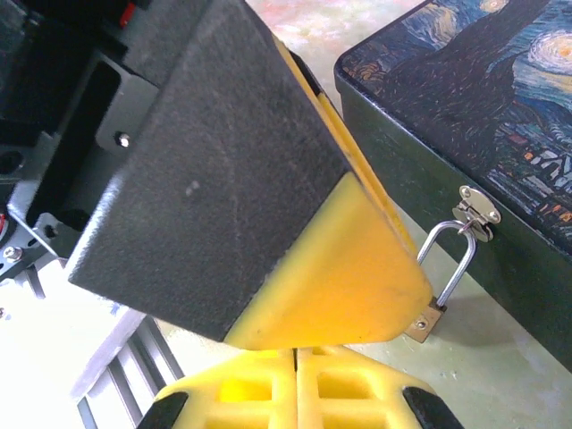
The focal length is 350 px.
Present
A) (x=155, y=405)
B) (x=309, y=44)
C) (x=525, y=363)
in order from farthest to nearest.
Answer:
(x=309, y=44)
(x=525, y=363)
(x=155, y=405)

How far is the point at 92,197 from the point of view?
0.250 feet

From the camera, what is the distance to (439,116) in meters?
0.18

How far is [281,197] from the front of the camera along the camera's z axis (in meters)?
0.05

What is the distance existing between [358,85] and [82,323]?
237 mm

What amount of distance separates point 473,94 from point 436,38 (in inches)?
1.89

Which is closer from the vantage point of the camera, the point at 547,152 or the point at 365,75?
the point at 547,152

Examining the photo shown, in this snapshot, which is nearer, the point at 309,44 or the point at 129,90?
the point at 129,90

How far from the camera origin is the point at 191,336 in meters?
0.24

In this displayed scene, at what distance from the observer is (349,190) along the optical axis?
50mm

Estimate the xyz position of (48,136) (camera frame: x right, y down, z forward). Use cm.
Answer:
(-4.8, -1.6, 6.9)

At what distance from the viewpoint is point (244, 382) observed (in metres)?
0.07

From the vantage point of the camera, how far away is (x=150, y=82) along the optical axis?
0.197ft

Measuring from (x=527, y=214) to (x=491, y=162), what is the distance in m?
0.03

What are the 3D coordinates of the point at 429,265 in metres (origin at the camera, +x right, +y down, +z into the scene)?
(0.092, 0.033, 0.227)

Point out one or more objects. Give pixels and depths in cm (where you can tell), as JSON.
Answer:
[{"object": "padlock", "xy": [428, 316]}, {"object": "hasp", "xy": [474, 210], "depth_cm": 16.3}, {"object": "starry-night box", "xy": [465, 117], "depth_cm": 17.3}]

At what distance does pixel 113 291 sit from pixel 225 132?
35mm

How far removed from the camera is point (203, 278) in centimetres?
5.7
